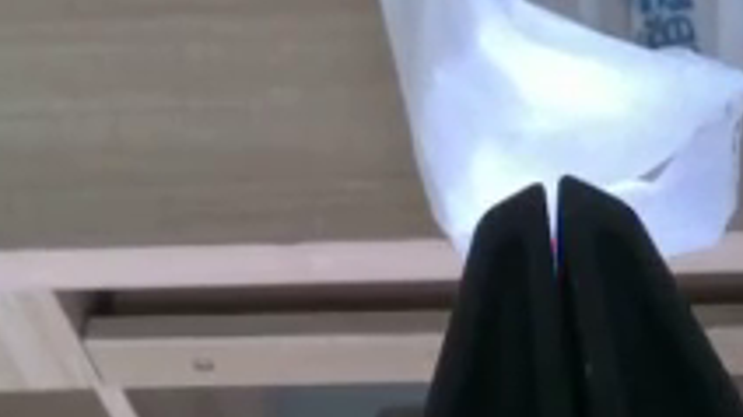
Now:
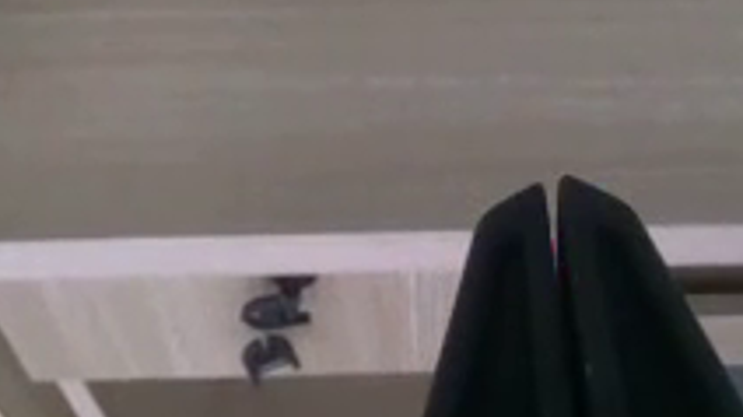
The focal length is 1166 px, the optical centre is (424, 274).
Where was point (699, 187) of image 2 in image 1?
[91, 209]
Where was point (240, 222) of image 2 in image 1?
out of view
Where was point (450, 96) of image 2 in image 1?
out of view
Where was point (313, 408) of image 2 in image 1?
out of view
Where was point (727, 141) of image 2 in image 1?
[138, 163]
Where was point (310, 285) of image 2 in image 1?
out of view
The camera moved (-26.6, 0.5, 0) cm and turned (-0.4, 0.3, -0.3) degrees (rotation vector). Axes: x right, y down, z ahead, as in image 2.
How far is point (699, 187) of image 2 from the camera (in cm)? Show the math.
Match in image 1: (91, 209)
Lens distortion: small
Without the rotation = (91, 209) rotated by (0.4, -0.3, 0.3) degrees = (85, 199)
Disparity in x = 85 - 699 = -614 px
Pixels from centre = 85 - 424 = -339 px
Depth = (focal length * move right - pixels from centre * move ahead) / disparity = (1166 * (-26.6) - (-339) * 0) / (-614) = (-31015.6 - 0) / (-614) = -31015.6 / (-614) = 50.5 cm
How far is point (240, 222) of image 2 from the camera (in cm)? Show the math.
Match in image 1: out of view, so can't triangulate
Estimated depth ≈ 49.7 cm
